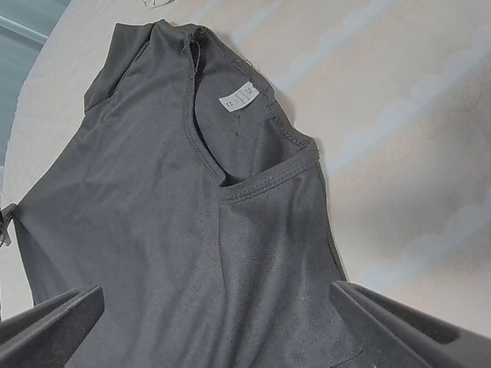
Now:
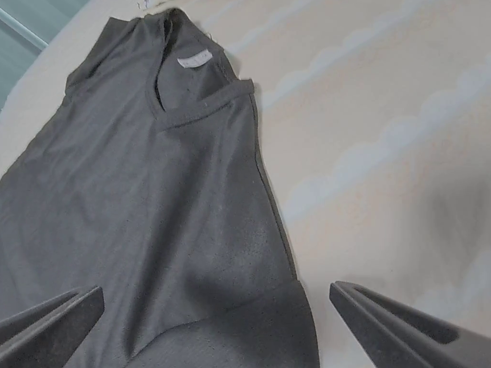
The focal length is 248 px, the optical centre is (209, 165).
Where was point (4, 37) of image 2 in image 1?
[0, 38]
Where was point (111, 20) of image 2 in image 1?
[119, 27]
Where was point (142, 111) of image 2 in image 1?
[187, 154]
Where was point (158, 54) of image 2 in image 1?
[189, 80]
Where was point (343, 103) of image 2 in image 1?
[413, 181]
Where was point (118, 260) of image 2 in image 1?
[198, 315]
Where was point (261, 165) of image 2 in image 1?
[332, 243]
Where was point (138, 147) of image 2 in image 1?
[193, 200]
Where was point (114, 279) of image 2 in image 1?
[198, 331]
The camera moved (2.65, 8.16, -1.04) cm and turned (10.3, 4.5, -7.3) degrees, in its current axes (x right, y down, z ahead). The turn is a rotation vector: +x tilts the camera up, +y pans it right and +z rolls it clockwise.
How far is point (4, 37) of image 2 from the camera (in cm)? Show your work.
Match in image 1: (0, 38)
Lens distortion: too large to triangulate
Estimated depth ≈ 122.1 cm
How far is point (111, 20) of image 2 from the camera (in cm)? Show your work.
Match in image 1: (119, 27)
Lens distortion: too large to triangulate
Estimated depth ≈ 36.9 cm
